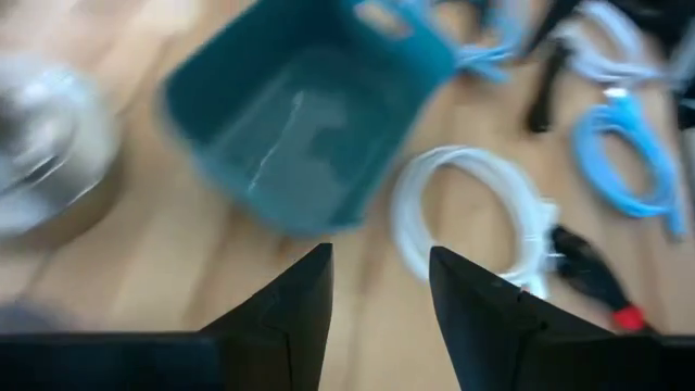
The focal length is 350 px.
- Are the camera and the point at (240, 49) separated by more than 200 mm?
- Yes.
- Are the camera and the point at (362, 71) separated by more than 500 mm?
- No.
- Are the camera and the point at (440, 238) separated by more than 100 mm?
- Yes.
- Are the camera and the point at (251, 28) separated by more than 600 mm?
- No.
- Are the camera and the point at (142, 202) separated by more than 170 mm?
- Yes.
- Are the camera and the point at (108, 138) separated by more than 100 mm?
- Yes.
